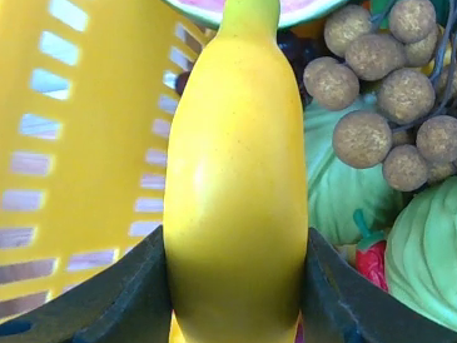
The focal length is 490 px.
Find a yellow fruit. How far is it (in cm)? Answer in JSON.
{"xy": [236, 178], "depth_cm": 10.8}
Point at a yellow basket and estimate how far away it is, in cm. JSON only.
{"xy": [30, 138], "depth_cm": 19.3}
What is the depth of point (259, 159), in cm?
11.0
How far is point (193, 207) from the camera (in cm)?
11.1
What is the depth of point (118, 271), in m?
0.105
